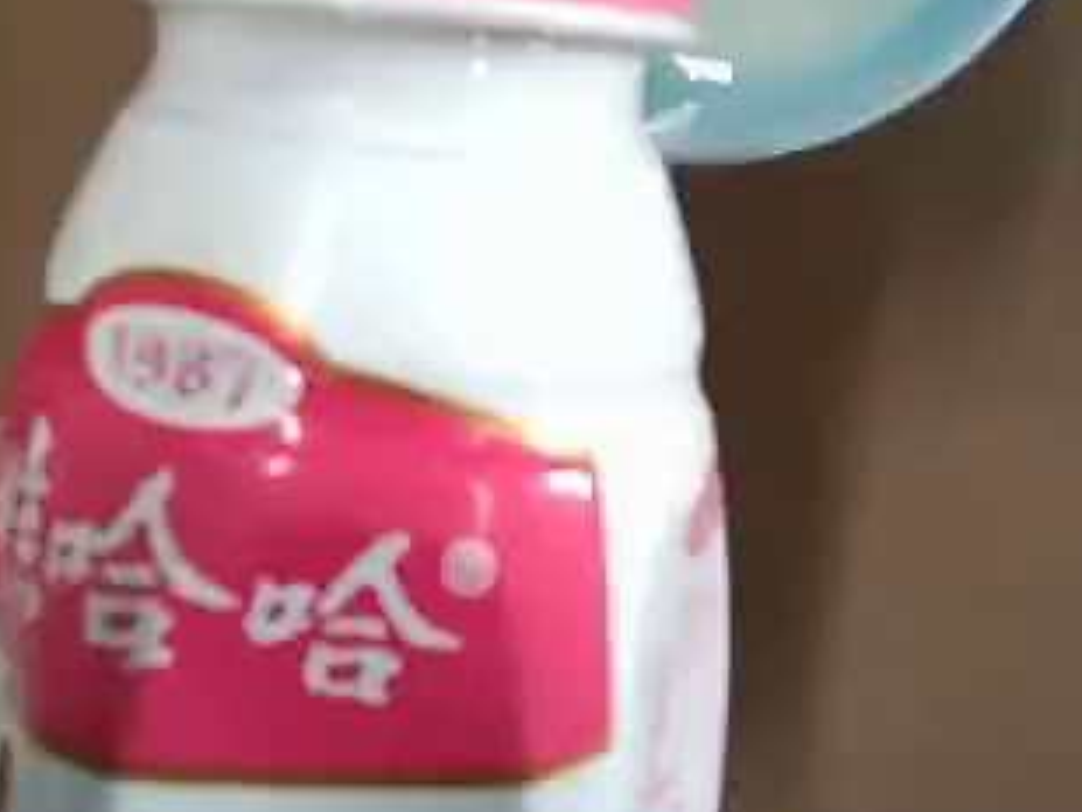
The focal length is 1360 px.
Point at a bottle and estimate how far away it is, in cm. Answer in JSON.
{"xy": [334, 705], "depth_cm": 7.6}
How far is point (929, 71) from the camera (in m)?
0.13
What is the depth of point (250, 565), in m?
0.08
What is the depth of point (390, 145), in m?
0.08
